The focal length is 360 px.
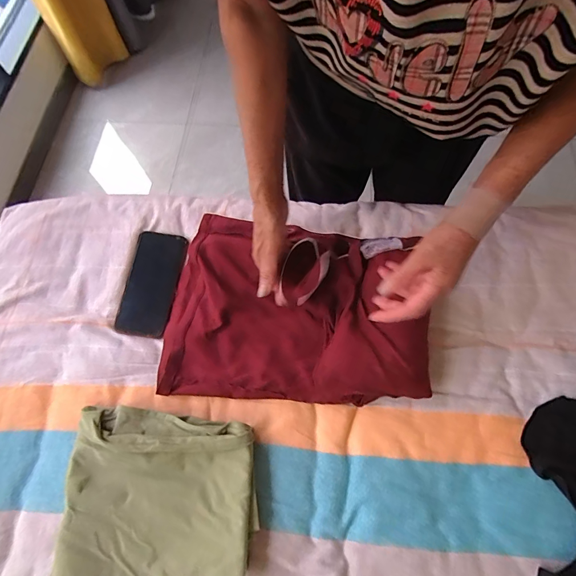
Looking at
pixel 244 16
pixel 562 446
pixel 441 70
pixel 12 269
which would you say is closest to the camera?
pixel 441 70

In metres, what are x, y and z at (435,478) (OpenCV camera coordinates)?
(0.185, 0.237, 0.446)

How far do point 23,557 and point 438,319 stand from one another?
1.989 feet

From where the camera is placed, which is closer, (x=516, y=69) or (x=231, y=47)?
(x=516, y=69)

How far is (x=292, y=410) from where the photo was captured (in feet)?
1.560

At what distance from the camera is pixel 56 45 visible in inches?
56.52

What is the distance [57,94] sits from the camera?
1463 millimetres

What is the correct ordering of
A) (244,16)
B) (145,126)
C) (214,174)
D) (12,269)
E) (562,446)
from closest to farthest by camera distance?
(244,16), (562,446), (12,269), (214,174), (145,126)

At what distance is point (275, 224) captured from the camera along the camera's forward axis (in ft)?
1.415

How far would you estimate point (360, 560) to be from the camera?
412mm

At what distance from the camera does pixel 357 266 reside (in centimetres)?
49.4

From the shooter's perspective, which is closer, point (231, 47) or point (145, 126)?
point (231, 47)

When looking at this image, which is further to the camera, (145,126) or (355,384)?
(145,126)

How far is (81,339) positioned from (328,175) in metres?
0.504

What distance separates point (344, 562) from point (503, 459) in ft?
0.762

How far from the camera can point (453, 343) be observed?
1.659 ft

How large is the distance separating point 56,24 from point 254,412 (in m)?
1.603

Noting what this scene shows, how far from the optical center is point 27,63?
130.2 centimetres

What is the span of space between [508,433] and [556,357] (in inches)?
5.08

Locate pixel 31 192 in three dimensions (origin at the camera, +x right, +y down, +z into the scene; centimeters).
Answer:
(-99.7, -37.1, 138.7)

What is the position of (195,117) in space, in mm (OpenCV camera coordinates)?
(-380, -702, 1475)

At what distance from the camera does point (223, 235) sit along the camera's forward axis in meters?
0.542

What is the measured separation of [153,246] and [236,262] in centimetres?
13.9
